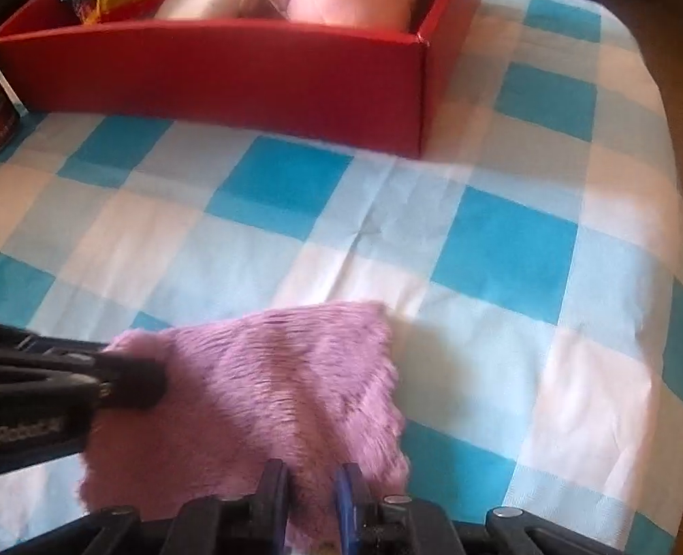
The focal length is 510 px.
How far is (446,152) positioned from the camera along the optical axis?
0.241 m

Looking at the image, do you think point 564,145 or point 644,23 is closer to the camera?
point 564,145

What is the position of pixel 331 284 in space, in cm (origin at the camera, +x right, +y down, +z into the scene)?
(-0.4, 0.3, 20.8)

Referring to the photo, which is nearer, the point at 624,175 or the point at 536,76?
the point at 624,175

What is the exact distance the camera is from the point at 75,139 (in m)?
0.279

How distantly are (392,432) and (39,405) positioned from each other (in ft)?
0.334

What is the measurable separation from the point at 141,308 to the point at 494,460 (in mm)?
157

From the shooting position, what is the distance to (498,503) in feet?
0.518

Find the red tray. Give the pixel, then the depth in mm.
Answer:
[239, 59], 220 mm

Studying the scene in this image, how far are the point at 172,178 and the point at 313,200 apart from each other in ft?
0.253

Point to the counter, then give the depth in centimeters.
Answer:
[511, 238], 21.3 centimeters

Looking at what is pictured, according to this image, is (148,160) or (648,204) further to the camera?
(148,160)

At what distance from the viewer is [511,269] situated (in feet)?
0.674

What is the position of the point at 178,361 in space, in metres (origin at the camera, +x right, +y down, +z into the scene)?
(-0.055, 0.028, 0.164)

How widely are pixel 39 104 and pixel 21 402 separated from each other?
29.6cm

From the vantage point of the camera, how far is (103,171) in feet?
0.851

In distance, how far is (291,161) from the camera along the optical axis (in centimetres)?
24.7

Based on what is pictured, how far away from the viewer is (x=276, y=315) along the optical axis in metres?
0.171

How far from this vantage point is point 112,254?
0.227 m
